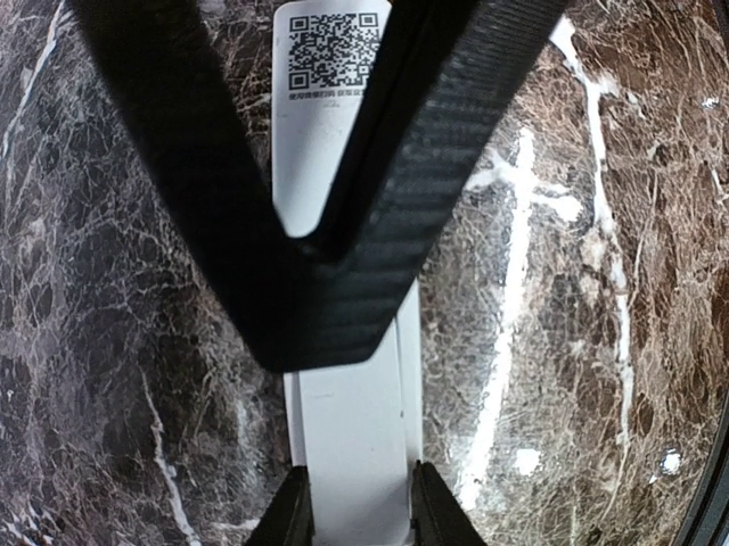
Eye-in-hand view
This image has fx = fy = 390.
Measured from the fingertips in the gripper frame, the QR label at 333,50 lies 9 mm left, 104 mm up and 49 mm forward.
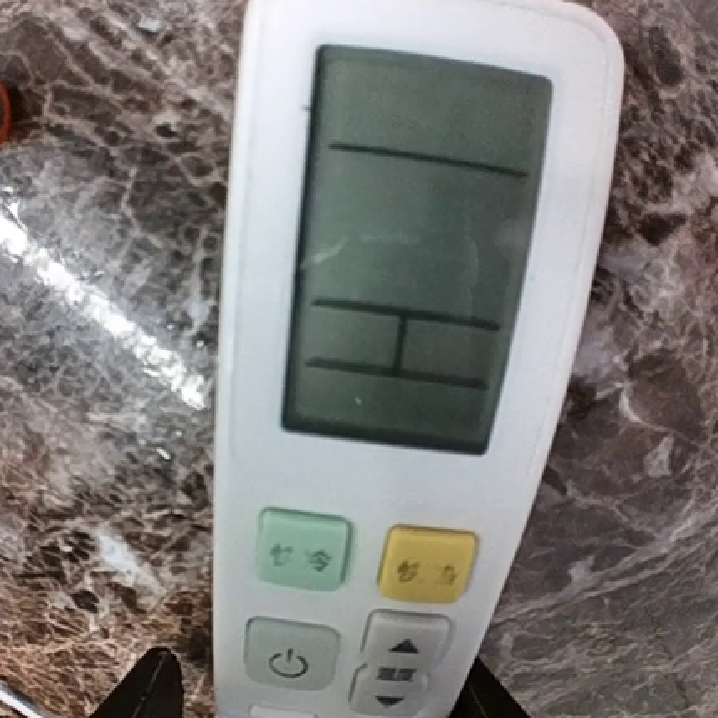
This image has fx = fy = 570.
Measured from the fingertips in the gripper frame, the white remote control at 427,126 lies 10 mm right, 88 mm up and 11 mm back.
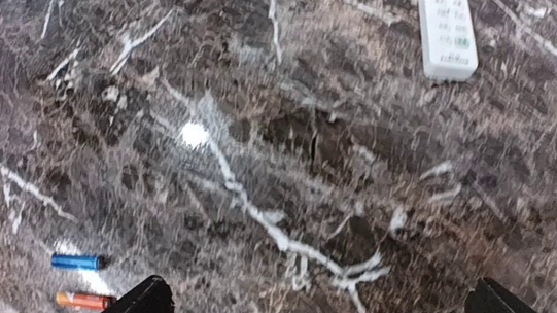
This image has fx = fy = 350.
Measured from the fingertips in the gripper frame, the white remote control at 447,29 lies 88 mm right, 47 mm up and 175 mm forward.
